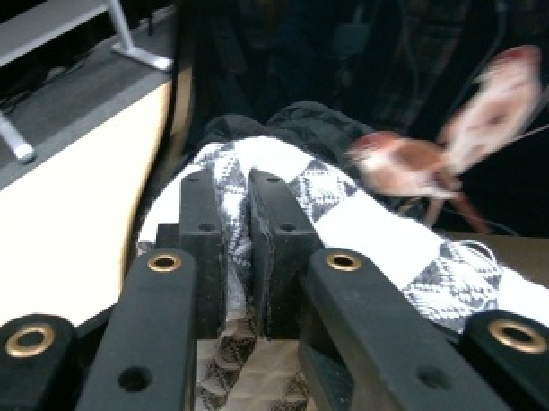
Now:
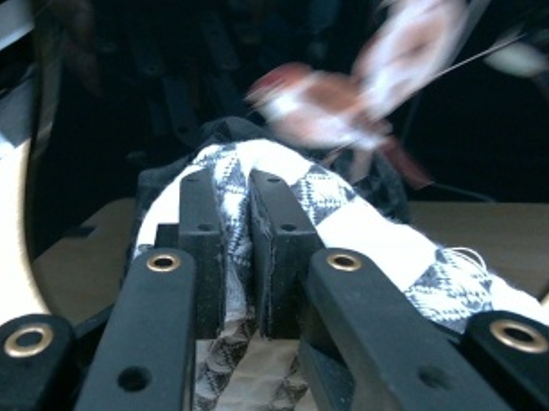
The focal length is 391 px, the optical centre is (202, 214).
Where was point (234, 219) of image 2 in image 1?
moved
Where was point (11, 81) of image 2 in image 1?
[33, 84]
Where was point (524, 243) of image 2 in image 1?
out of view
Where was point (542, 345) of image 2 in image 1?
on the gripper
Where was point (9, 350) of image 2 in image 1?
on the gripper
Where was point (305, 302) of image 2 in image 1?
on the gripper
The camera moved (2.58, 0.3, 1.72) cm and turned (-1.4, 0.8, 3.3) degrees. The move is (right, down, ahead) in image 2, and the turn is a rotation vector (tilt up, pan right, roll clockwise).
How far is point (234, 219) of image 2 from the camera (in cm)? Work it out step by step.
Match in image 1: it moved, so can't triangulate
Estimated depth ≈ 10.1 cm
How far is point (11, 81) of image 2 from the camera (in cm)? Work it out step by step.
Match in image 1: (33, 84)
Lens distortion: small
Without the rotation = (33, 84) rotated by (1.4, -0.8, -3.3) degrees = (17, 83)
Parallax in x = 17 − 11 = 6 px, too small to triangulate
Estimated depth ≈ 201.7 cm
